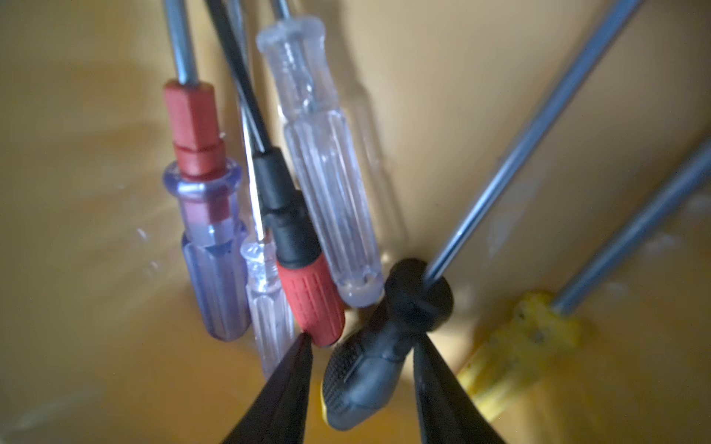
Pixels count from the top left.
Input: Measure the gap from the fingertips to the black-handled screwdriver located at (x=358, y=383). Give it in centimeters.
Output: Approximately 0.8 centimeters.
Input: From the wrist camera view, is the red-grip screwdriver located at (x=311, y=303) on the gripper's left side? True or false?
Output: True.
